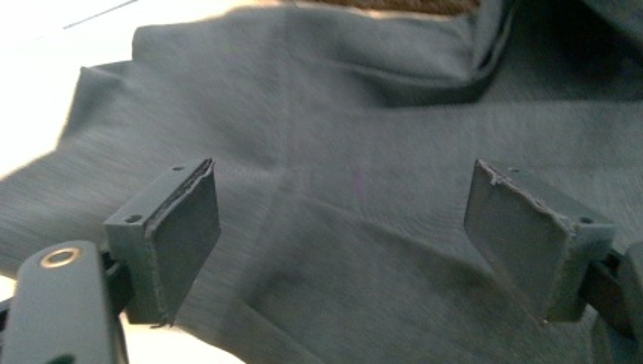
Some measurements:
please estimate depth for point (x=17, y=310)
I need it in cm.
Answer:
5.4
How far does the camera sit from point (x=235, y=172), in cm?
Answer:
20.3
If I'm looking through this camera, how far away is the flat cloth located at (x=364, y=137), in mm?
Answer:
211
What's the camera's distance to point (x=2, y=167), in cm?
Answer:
20.6
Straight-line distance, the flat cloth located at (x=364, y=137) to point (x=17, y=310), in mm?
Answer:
182
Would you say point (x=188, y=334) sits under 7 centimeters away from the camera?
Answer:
no
